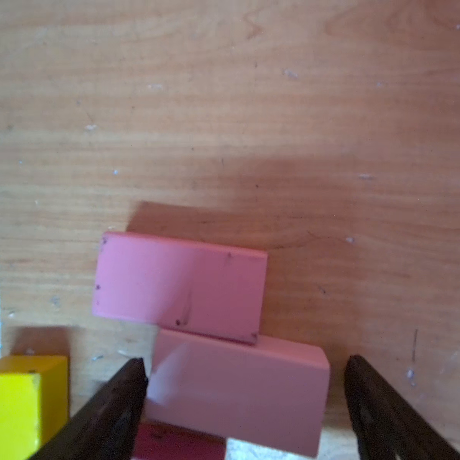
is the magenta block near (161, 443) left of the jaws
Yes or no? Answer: yes
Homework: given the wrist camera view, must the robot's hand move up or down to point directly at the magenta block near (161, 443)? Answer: Direction: down.
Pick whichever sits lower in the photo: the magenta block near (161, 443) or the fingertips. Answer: In the photo, the magenta block near (161, 443) appears lower than the fingertips.
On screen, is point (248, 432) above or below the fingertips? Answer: Point (248, 432) appears below the fingertips in the 2D image.
